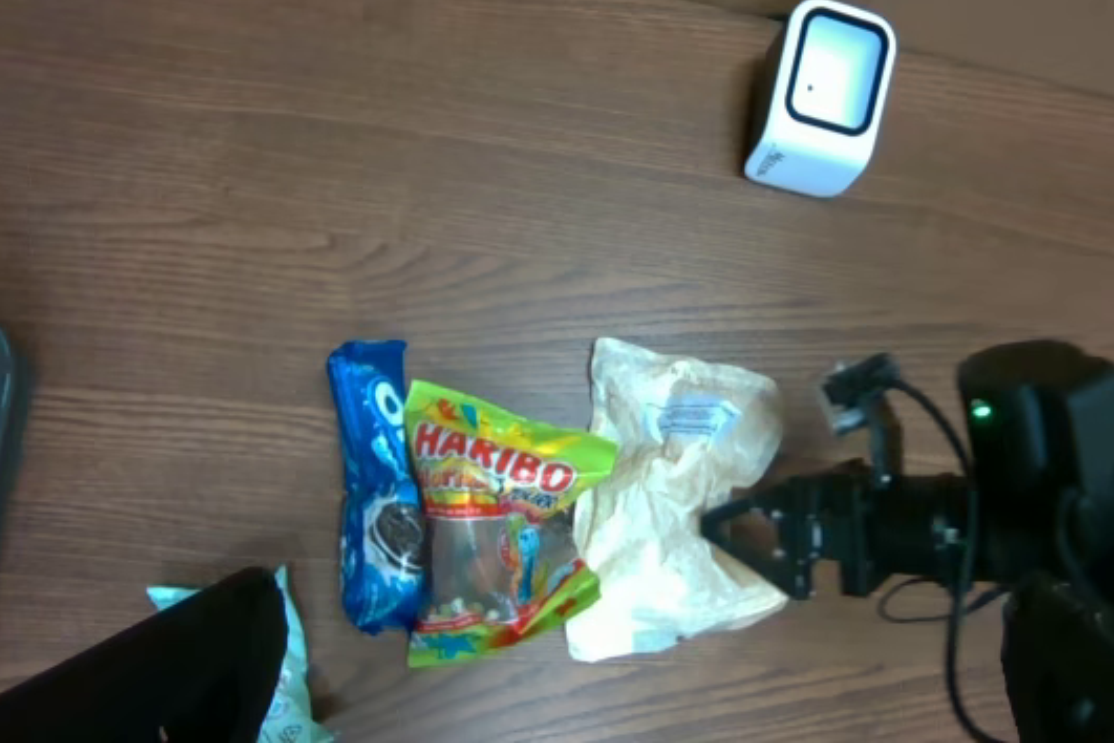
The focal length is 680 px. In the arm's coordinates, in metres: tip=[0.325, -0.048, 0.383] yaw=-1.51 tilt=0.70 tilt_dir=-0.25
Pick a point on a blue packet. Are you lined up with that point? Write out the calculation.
Blue packet: at (382, 542)
Where the gripper would land if lowered straight down: (489, 531)
Gap right in the image ≈ -0.064 m
Gap up in the image ≈ -0.008 m
Image right, in the arm's axes = (cos(yaw), sin(yaw)) = (cos(-1.51), sin(-1.51)) = (0.061, -0.998)
Image up, in the arm's axes = (-sin(yaw), cos(yaw)) = (0.998, 0.061)
Move = gap right × image right + gap up × image up = -0.064 × (0.061, -0.998) + (-0.008) × (0.998, 0.061) = (-0.012, 0.063) m
New position = tip + move = (0.325, -0.048) + (-0.012, 0.063) = (0.313, 0.015) m
Distance to move = √((-0.012)² + 0.063²) = 0.064 m
Lined up (within 0.02 m)? 0.064 ≥ 0.02, so no
